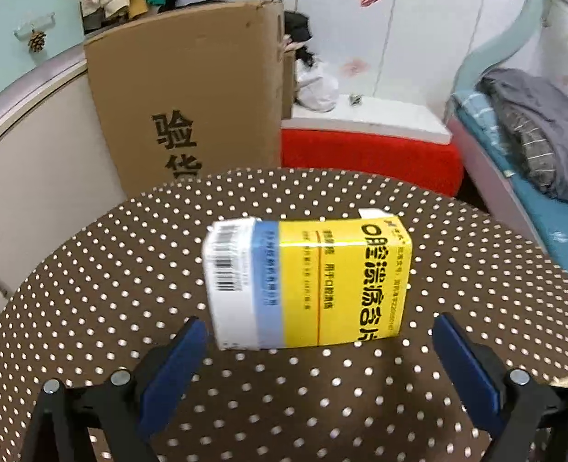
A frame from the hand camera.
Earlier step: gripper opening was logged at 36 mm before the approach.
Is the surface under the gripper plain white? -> No, it's dark brown with pale dots.
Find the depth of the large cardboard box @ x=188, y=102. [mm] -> 544 mm
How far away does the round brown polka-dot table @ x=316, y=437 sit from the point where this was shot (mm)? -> 103 mm
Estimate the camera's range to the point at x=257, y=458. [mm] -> 96 mm
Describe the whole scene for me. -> A yellow, blue and white box with Chinese text is in the middle of the view, above a dark brown surface with pale polka dots, and two dark gripper fingers come in from the bottom corners. Behind it are a cardboard box with black Chinese characters, something red with a white top, and some grey and blue fabric on the right.
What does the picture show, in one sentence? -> A gripper's view of a small yellow, blue and white box with Chinese printing over a brown polka-dot surface, with a cardboard box and other household items behind.
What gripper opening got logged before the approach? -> 36 mm
